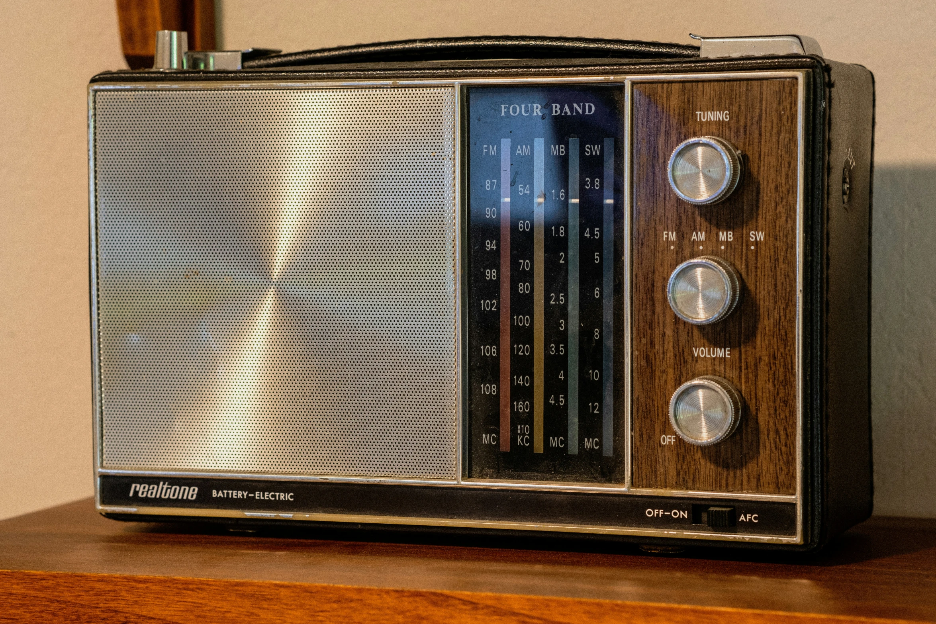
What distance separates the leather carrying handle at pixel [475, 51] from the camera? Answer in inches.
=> 23.7 in
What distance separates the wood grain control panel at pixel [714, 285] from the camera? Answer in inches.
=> 21.2 in
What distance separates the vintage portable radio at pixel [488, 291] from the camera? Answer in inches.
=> 22.4 in
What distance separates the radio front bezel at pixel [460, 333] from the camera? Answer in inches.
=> 22.5 in
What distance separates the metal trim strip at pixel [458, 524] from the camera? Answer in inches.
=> 22.4 in
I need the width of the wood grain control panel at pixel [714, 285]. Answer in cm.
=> 5.7 cm
